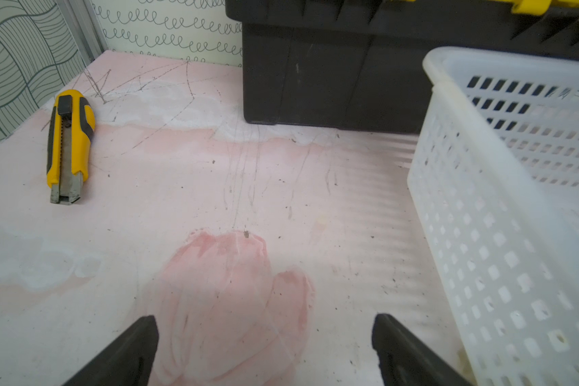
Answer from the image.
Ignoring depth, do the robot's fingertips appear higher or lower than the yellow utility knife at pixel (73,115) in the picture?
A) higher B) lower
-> B
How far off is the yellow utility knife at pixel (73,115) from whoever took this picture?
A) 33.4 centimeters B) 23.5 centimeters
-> B
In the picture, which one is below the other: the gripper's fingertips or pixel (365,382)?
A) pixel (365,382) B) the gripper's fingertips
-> A
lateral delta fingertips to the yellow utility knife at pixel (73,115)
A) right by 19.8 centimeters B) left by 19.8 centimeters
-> B
